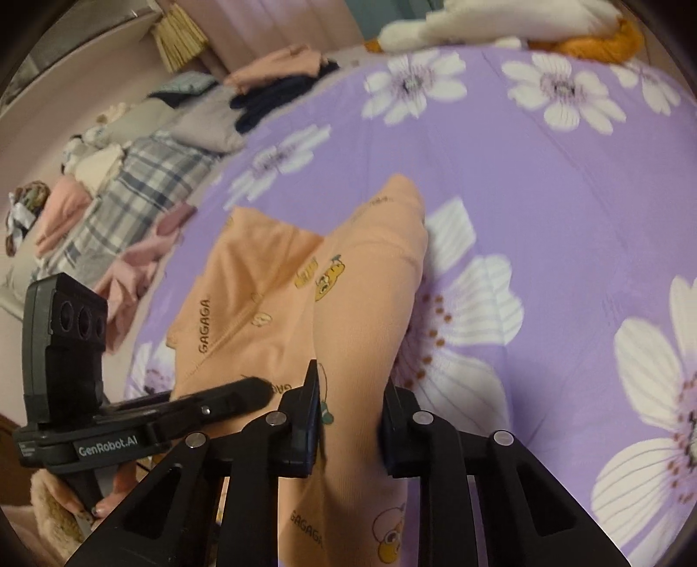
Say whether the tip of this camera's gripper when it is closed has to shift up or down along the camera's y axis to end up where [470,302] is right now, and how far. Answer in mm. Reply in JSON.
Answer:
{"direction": "up", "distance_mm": 34}

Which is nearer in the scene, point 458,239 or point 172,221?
point 458,239

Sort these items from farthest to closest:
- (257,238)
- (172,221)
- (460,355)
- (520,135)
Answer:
(172,221)
(520,135)
(257,238)
(460,355)

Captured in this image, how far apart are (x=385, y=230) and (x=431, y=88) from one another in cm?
43.5

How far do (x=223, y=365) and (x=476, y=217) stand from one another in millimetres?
223

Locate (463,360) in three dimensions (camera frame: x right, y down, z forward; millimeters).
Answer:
(70, 37, 150)

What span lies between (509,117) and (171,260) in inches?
25.69

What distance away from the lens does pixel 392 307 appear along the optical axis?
0.110 m

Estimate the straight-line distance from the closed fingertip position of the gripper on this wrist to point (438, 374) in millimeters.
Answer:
60

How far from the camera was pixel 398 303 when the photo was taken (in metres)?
0.114

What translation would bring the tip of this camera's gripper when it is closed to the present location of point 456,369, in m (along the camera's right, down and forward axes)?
(0.065, 0.006, 0.020)

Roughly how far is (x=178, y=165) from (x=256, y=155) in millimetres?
320

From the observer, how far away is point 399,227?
139mm

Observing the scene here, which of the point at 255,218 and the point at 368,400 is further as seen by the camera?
the point at 255,218

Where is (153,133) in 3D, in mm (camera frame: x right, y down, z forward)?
(-749, -639, 684)

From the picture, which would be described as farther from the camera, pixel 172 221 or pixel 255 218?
pixel 172 221

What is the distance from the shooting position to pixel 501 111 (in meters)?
0.272

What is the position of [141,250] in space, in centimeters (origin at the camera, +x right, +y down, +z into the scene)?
(-46.0, -11.0, 46.5)

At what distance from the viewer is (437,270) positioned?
19.5 centimetres

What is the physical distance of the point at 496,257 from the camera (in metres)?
0.179

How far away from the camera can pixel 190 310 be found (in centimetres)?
14.5

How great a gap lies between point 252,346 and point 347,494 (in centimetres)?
10.5

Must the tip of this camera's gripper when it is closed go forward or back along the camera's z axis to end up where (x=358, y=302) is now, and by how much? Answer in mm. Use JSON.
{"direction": "back", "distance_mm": 22}

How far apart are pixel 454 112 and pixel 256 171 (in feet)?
1.314

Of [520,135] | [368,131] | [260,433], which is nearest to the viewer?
[260,433]

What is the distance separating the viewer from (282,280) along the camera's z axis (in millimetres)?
179

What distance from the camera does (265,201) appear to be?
15.56 inches
